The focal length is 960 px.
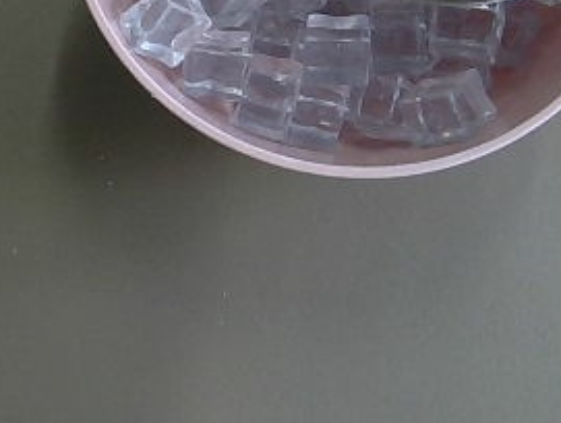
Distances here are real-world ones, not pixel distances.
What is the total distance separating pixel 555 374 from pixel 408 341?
0.06 metres

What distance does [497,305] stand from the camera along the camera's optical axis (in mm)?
412

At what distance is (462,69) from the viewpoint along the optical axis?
0.36 meters

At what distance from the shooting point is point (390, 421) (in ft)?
1.33

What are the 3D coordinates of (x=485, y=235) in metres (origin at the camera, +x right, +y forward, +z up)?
(0.084, 0.413, -0.009)

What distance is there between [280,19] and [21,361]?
0.18 meters

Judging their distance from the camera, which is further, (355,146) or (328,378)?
(328,378)

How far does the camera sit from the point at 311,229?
408 millimetres

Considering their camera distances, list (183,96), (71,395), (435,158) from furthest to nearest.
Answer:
(71,395)
(183,96)
(435,158)

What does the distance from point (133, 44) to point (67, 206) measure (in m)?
0.09

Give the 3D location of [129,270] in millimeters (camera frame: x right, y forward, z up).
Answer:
(-63, 402, -25)

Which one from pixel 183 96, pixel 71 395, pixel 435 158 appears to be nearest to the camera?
pixel 435 158

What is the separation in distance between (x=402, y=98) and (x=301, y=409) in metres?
0.14

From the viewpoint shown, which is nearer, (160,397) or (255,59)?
(255,59)

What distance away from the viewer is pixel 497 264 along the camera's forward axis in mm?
413

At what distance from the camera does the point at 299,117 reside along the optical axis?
0.36m

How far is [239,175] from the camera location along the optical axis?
0.41 metres

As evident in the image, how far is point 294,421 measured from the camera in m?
0.40

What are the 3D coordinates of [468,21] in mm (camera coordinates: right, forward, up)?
(70, 364, 71)

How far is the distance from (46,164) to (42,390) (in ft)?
0.31

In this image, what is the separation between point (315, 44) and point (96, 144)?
4.21 inches

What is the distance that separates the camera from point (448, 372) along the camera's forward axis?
16.07 inches

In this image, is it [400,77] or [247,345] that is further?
[247,345]
